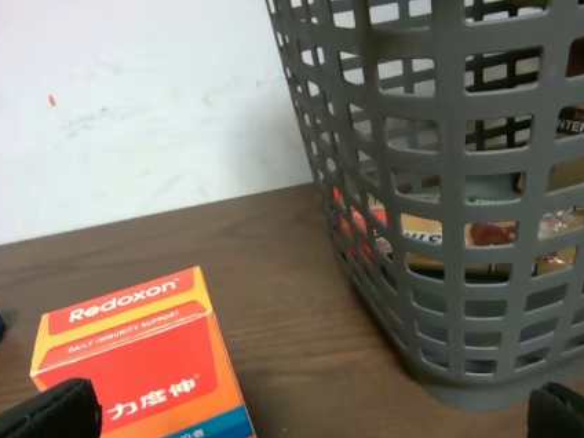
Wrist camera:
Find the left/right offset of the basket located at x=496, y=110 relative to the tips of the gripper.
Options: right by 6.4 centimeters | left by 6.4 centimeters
right by 6.4 centimeters

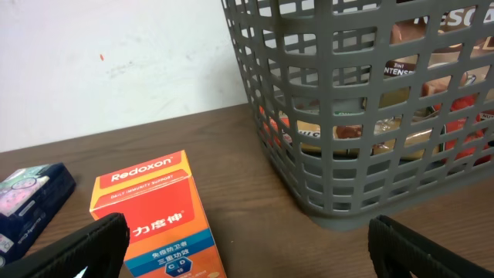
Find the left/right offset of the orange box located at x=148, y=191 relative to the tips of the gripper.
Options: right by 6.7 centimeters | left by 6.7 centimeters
left by 6.7 centimeters

